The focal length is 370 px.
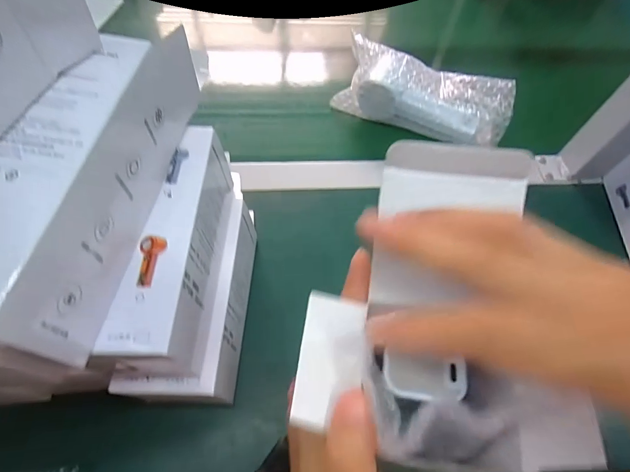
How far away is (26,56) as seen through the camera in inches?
6.60

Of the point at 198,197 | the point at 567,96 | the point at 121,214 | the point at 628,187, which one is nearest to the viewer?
the point at 121,214

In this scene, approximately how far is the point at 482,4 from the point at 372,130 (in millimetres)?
414

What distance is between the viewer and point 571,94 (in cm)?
84.8

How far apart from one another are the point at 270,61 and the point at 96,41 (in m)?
0.424

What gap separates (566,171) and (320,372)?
1.417 feet

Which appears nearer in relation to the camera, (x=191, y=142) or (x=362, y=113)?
(x=191, y=142)

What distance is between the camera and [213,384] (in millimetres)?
258

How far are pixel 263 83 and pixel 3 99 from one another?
1.275 ft

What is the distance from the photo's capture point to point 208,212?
26.4 cm

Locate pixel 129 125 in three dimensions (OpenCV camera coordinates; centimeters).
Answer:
(-9.7, -5.8, 19.8)

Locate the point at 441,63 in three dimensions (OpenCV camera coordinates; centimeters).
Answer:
(26.7, -36.4, 78.3)

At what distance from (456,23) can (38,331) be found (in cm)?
81.0

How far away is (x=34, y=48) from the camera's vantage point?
0.170m

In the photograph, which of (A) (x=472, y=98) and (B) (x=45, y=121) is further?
(A) (x=472, y=98)

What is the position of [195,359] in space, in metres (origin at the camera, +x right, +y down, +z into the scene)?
(-0.085, 0.088, 0.267)

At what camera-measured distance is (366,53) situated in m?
0.440

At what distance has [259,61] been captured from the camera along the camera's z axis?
1.905ft

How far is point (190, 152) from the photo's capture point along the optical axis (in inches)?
10.33

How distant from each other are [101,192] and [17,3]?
0.082 meters

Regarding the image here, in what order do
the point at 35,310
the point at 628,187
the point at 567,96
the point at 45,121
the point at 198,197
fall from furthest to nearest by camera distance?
the point at 567,96
the point at 628,187
the point at 198,197
the point at 45,121
the point at 35,310

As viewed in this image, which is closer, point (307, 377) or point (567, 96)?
point (307, 377)

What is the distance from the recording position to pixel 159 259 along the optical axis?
0.223 metres
